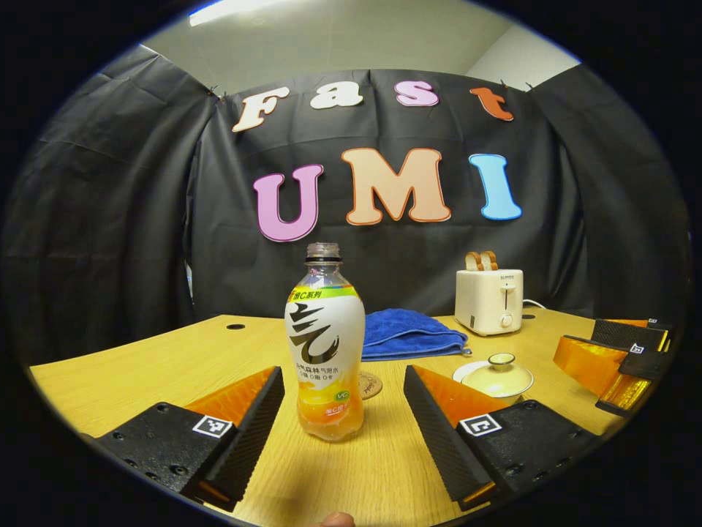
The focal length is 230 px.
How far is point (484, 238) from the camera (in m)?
0.65
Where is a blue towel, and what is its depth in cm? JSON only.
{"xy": [404, 335], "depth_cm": 40.1}
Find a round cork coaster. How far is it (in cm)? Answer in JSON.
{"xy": [368, 381], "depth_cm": 28.3}
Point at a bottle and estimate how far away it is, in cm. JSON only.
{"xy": [323, 317], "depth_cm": 14.5}
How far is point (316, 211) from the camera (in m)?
0.74
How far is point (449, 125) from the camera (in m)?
0.67
